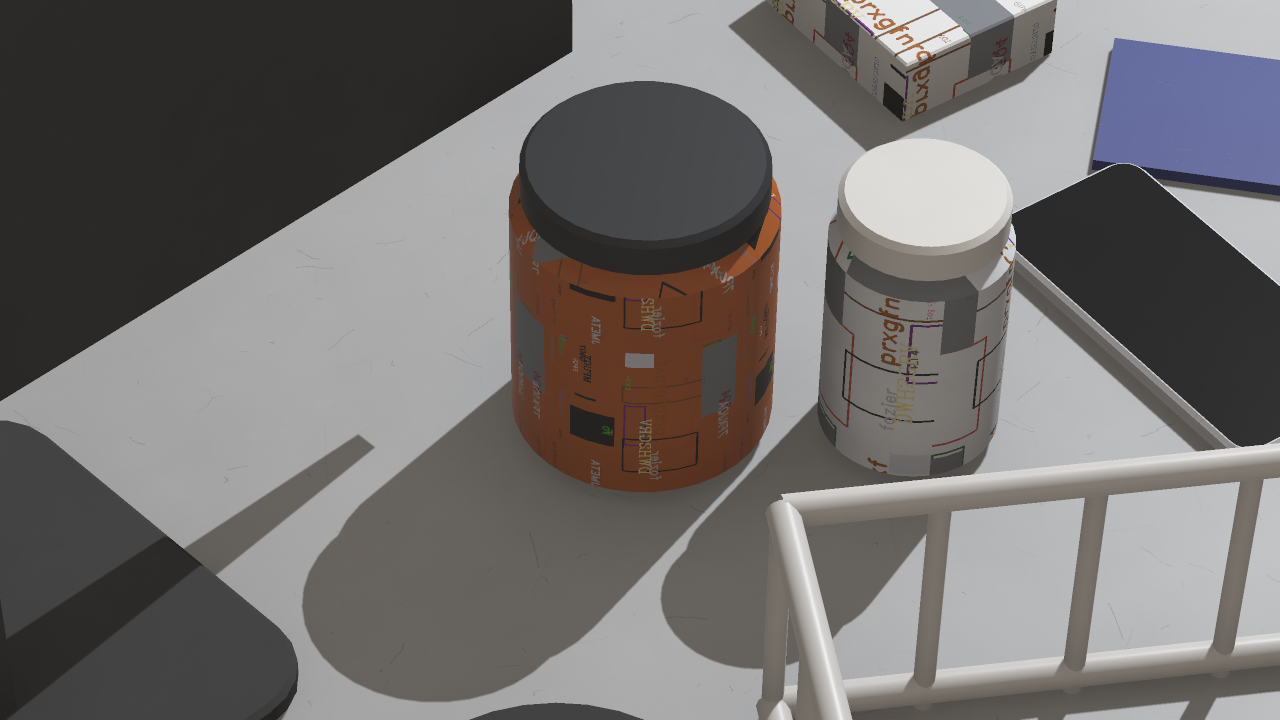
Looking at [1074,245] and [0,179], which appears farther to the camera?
[1074,245]

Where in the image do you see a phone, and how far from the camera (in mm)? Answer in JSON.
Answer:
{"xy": [1161, 299], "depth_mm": 1370}

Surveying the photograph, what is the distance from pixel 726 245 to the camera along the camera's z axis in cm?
124.3

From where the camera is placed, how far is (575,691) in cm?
124.8

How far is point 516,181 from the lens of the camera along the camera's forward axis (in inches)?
50.36

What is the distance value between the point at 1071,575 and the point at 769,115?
24.8 centimetres

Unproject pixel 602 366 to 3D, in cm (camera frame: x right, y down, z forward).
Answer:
(-1.2, 0.2, 126.5)

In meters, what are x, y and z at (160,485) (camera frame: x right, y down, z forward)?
(-0.160, 0.042, 1.311)

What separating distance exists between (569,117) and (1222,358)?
248 mm

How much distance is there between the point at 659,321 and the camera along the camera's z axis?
1249 mm

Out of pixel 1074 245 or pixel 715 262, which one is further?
pixel 1074 245

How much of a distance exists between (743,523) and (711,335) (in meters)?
0.075

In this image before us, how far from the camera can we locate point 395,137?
1260mm

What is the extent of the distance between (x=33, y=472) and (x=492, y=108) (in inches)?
9.75

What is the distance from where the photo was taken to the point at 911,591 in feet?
4.201

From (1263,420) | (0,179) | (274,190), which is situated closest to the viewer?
(0,179)

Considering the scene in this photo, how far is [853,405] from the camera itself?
129.8 cm

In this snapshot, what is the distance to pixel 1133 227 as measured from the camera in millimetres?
1396
